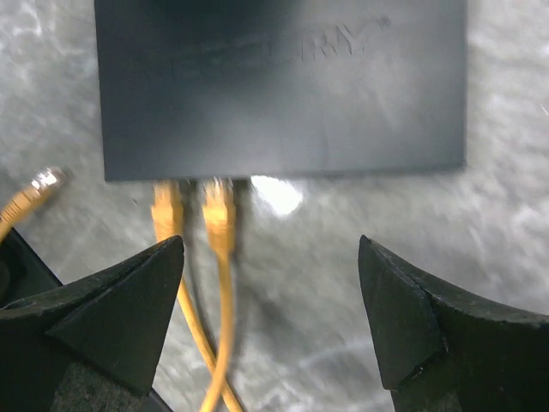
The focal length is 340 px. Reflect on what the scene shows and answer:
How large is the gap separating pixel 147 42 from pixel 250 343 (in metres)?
0.153

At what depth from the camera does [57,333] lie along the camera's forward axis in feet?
0.220

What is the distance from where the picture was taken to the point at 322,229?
0.157 metres

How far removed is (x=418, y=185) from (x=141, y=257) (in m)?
0.112

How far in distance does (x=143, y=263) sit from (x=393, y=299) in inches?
3.14

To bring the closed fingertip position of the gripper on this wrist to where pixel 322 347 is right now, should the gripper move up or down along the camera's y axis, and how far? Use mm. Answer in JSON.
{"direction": "down", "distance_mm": 50}

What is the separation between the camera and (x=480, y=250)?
13.7cm

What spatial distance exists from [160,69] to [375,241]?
4.82 inches

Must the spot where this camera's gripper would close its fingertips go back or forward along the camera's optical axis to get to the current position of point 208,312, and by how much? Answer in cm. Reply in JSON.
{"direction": "forward", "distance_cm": 3.2}

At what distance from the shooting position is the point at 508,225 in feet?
0.435

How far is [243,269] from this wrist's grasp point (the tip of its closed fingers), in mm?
30

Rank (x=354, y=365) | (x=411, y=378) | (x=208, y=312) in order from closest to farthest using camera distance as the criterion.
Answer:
(x=411, y=378) < (x=354, y=365) < (x=208, y=312)

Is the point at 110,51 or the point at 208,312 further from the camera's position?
the point at 208,312

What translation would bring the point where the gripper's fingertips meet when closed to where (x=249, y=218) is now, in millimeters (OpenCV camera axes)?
(-10, -11, 20)

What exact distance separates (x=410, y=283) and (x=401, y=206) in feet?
0.194

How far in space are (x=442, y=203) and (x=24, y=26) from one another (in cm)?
26.2

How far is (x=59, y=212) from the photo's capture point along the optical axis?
0.693 ft

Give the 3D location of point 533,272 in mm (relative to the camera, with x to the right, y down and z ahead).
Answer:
(99, 27, 131)

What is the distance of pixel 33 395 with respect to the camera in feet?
0.213

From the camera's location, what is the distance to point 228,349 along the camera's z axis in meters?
0.171

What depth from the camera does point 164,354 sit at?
0.193 meters

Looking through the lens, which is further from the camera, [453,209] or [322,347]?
[322,347]

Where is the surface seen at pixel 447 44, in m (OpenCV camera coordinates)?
(0.056, -0.054, 0.113)

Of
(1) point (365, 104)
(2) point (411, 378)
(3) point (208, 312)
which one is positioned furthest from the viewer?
(3) point (208, 312)

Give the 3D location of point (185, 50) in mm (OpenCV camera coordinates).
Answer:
(-41, -67, 145)

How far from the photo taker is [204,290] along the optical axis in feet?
0.593

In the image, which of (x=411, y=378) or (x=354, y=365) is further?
(x=354, y=365)
